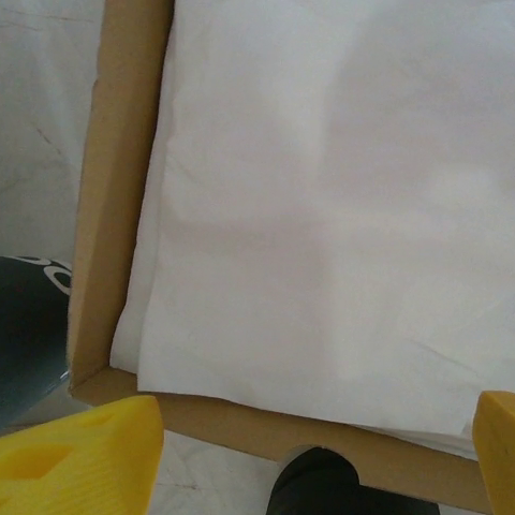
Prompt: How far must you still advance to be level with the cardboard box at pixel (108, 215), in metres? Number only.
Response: 0.090

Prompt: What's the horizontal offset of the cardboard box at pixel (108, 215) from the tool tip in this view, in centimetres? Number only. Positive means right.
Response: -8.2

